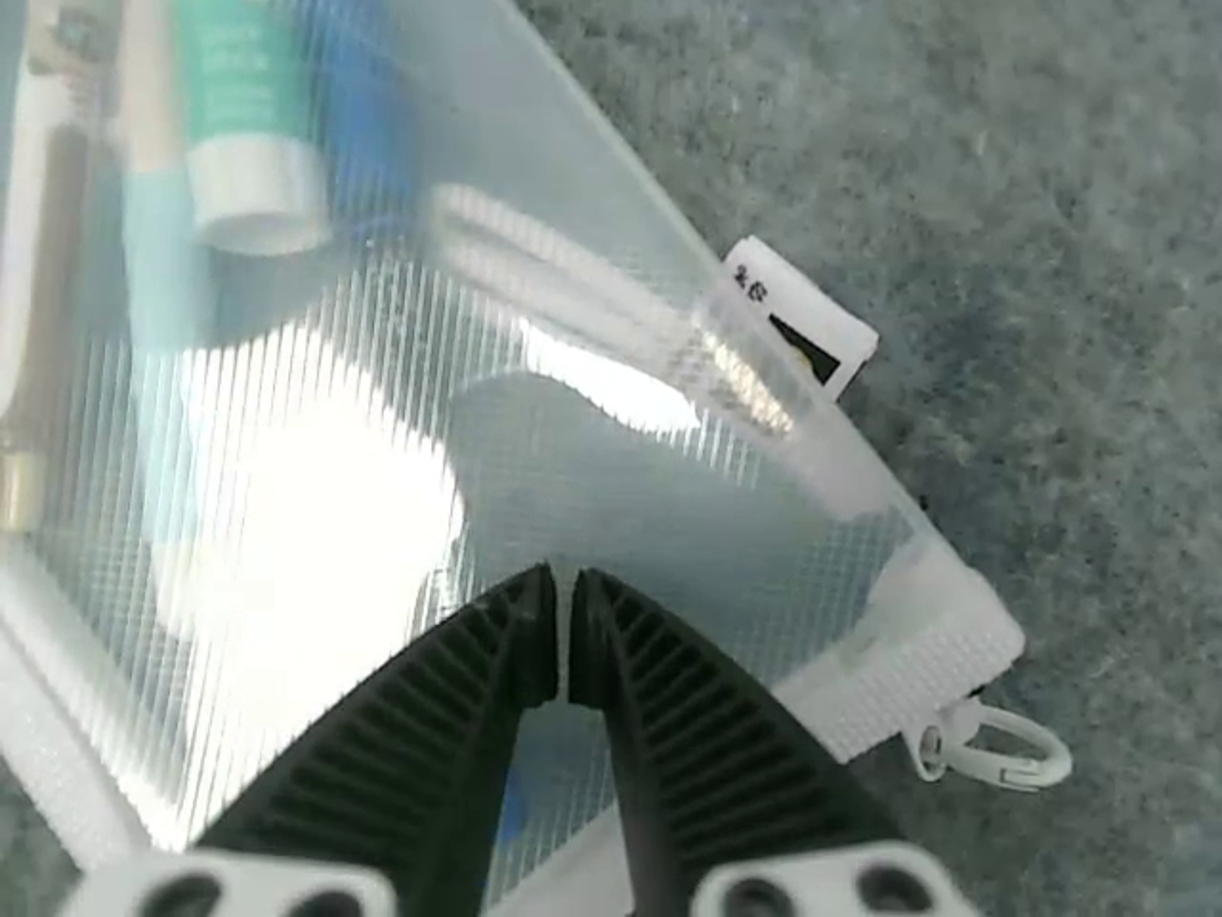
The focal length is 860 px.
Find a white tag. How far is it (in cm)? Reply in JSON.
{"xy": [802, 327], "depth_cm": 16.1}
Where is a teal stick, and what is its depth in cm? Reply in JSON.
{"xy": [239, 96], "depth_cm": 13.6}
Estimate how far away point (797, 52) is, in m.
0.17
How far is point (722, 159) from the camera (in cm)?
16.5
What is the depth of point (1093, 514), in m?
0.16
